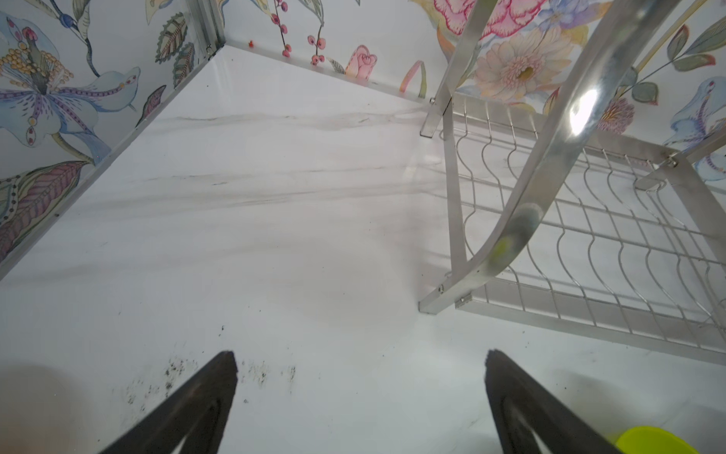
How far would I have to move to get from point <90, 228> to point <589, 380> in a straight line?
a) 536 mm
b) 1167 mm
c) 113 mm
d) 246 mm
a
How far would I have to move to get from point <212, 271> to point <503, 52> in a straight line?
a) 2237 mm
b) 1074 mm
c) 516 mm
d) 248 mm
c
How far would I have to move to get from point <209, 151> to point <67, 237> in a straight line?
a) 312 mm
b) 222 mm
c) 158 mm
c
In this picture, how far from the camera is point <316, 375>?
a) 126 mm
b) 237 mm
b
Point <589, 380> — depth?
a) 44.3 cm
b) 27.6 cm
b
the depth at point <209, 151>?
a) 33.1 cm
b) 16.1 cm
a
